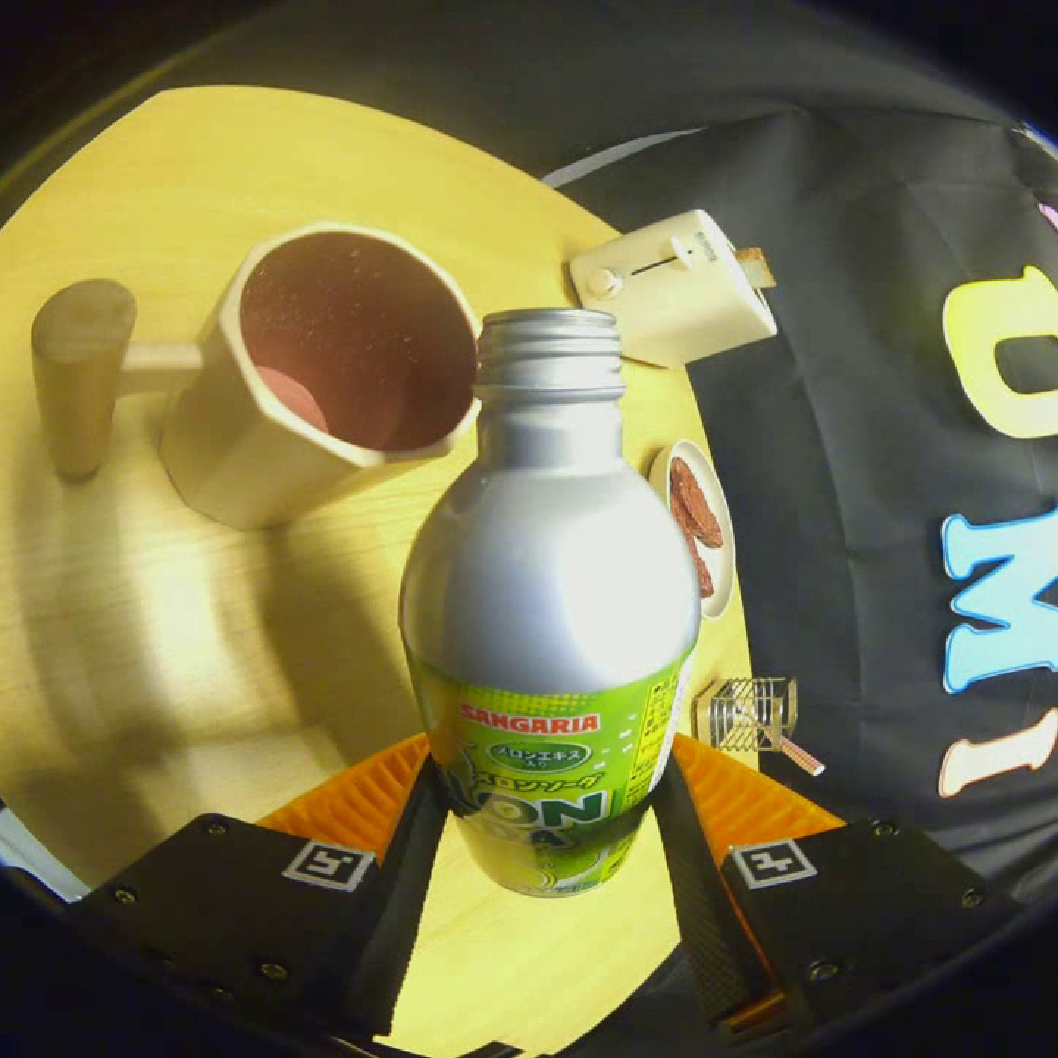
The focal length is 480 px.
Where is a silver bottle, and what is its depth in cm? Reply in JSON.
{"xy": [550, 588], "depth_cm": 7.8}
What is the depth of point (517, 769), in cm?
9.1
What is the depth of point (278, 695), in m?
0.178
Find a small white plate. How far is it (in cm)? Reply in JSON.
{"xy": [720, 522], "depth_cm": 53.8}
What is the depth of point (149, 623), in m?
0.145
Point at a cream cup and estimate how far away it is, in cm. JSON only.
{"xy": [319, 375], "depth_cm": 19.7}
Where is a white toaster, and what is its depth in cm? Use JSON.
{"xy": [675, 287], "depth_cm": 35.5}
